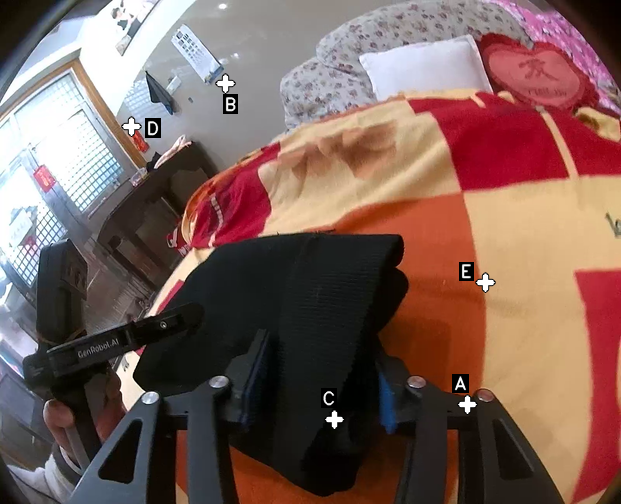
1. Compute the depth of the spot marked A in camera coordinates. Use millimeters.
64 mm
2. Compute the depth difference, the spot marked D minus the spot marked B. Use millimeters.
386 mm
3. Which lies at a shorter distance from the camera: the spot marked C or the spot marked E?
The spot marked C
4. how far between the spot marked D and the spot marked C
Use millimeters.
2584 mm
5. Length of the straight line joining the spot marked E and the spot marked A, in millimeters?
98 mm
